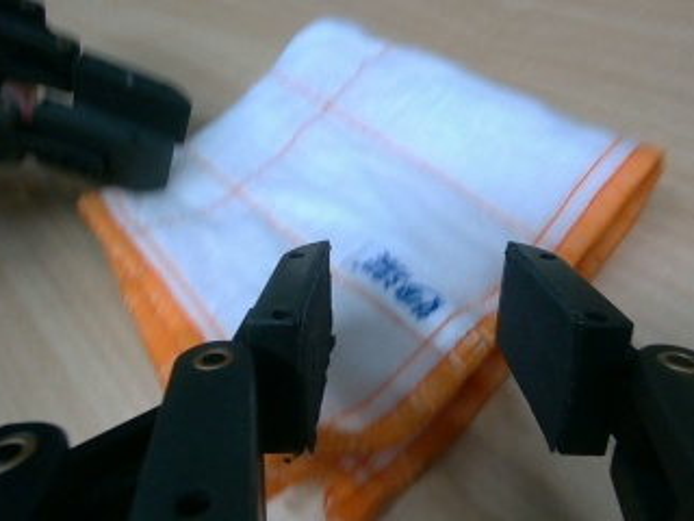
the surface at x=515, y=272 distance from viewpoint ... 8.7 cm
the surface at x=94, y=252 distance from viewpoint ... 19.0 cm
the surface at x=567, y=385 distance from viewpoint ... 6.9 cm
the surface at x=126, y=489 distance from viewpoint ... 6.3 cm
